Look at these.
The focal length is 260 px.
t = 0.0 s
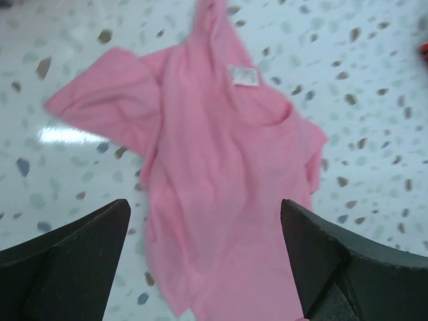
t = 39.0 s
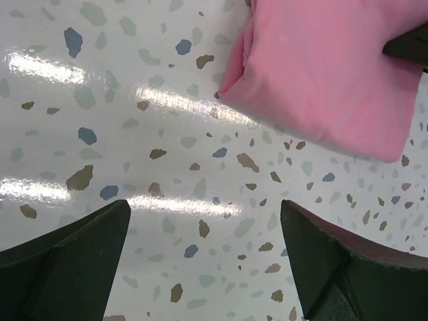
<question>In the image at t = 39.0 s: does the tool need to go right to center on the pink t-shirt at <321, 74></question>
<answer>yes</answer>
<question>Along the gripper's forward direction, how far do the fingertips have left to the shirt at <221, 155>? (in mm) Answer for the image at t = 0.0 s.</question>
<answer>142 mm</answer>
